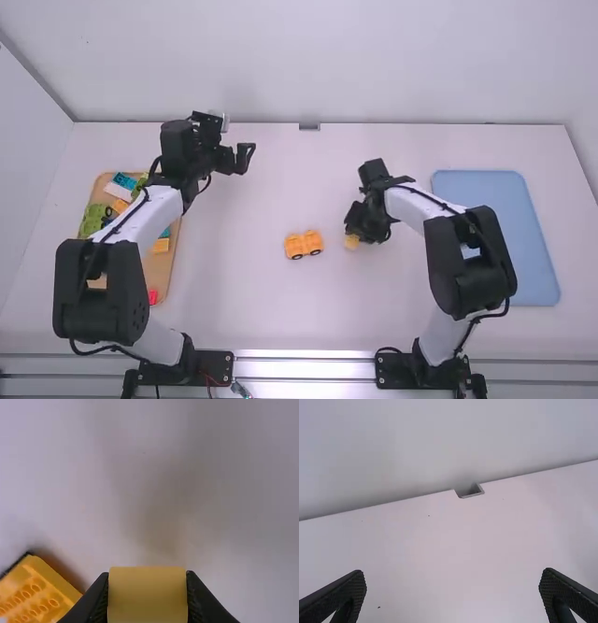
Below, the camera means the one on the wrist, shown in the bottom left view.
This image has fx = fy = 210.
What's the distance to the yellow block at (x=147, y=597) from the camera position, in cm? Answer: Maybe 8.1 centimetres.
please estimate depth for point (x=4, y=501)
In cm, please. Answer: 14.0 centimetres or so.
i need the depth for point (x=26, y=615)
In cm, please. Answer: It's about 15.3 centimetres away.
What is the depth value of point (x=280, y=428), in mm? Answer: I'd say 82 millimetres.
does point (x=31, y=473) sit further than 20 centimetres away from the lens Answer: nope
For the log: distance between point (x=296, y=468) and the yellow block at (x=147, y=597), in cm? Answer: Straight line: 8.1 centimetres.
